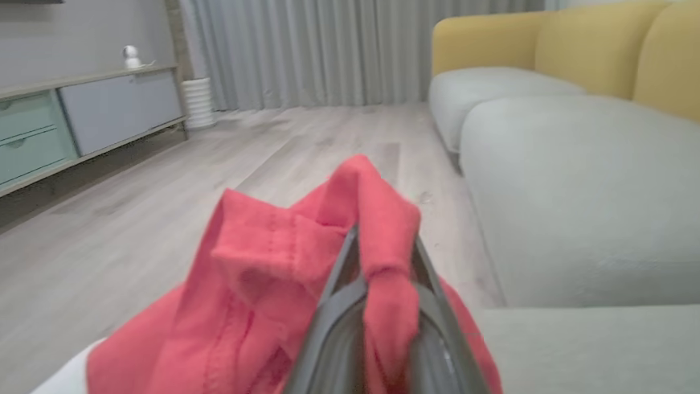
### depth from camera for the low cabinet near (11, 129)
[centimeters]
157.1 centimeters

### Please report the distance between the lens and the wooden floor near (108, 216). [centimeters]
162.1 centimeters

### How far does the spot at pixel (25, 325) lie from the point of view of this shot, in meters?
1.006 meters

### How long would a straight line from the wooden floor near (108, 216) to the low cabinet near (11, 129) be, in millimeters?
488 millimeters

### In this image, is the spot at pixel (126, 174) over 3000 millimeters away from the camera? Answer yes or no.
no

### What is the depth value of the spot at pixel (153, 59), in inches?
115.7 inches

